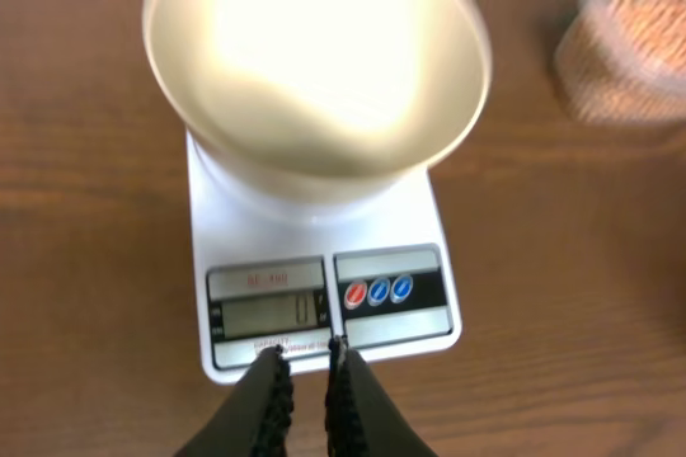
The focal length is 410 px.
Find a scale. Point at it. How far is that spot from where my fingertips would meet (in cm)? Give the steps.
Where the fingertips would meet: pixel (308, 374), depth ≈ 9.5 cm
Scale: pixel (315, 273), depth ≈ 23.8 cm
Forward = object depth − fingertip depth = 23.8 − 9.5 = 14.3 cm
Right of the fingertips ≈ 0.2 cm
Down from the fingertips ≈ -0.8 cm
Distance = √(forward² + right² + down²) = √(14.3² + 0.2² + (-0.8)²) = 14.3 cm
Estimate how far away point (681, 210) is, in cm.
32.3
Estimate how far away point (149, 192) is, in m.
0.26
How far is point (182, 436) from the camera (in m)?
0.21
